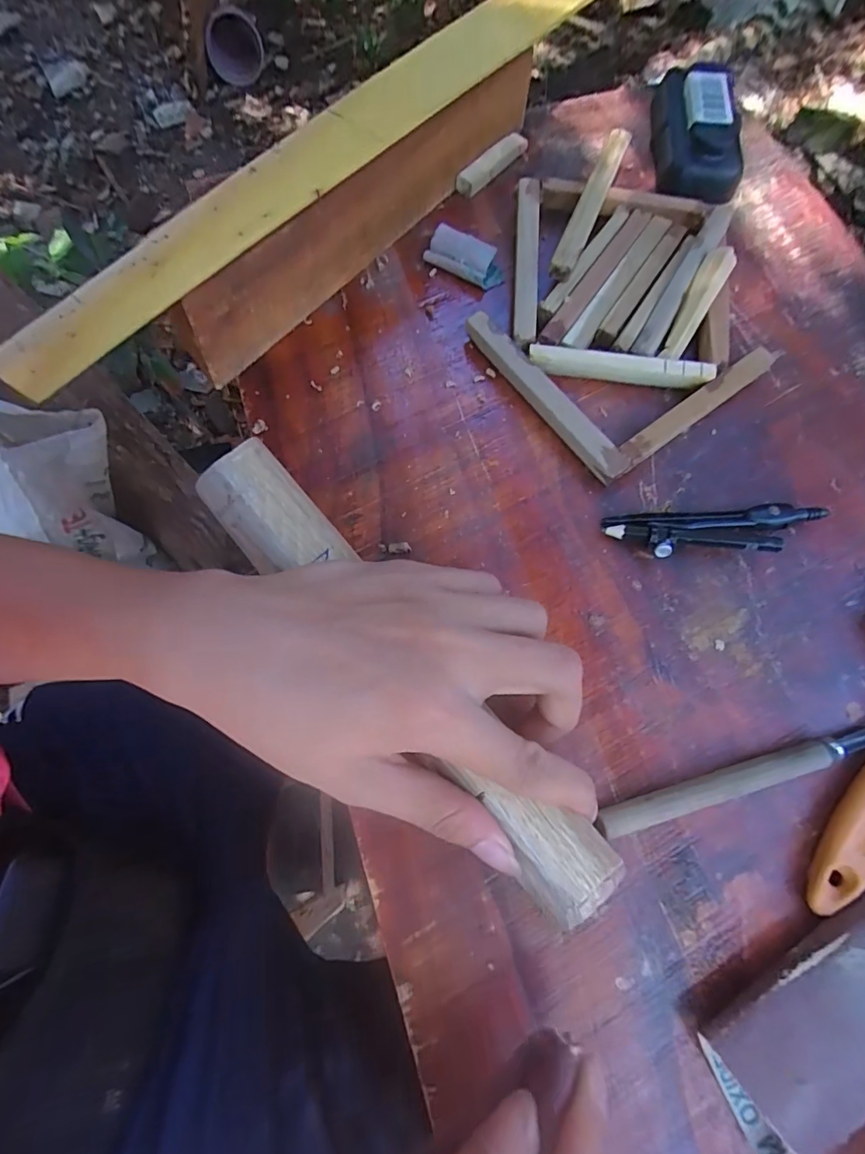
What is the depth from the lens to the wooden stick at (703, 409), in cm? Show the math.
Opposite edges: (625, 459), (771, 352)
Actual size across the line of sight ≈ 9.9 cm
Size in pixels = sqrt((771 - 625)^2 + (459 - 352)^2) = 181 px
Focal length ≈ 500 px
Depth = focal length * actual size / size in pixels = 500 * 9.9 / 181 = 27.3 cm
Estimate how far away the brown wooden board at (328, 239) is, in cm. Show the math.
Opposite edges: (189, 354), (531, 64)
Actual size across the line of sight ≈ 26.2 cm
Size in pixels = sqrt((531 - 189)^2 + (354 - 64)^2) = 448 px
Depth = focal length * actual size / size in pixels = 500 * 26.2 / 448 = 29.2 cm
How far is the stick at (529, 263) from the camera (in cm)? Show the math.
Opposite edges: (529, 177), (523, 348)
Actual size across the line of sight ≈ 10.3 cm
Size in pixels = sqrt((529 - 523)^2 + (348 - 177)^2) = 171 px
Depth = focal length * actual size / size in pixels = 500 * 10.3 / 171 = 30.1 cm
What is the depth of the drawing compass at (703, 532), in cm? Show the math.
Opposite edges: (600, 530), (828, 515)
Actual size across the line of sight ≈ 11.3 cm
Size in pixels = sqrt((828 - 600)^2 + (530 - 515)^2) = 228 px
Depth = focal length * actual size / size in pixels = 500 * 11.3 / 228 = 24.8 cm
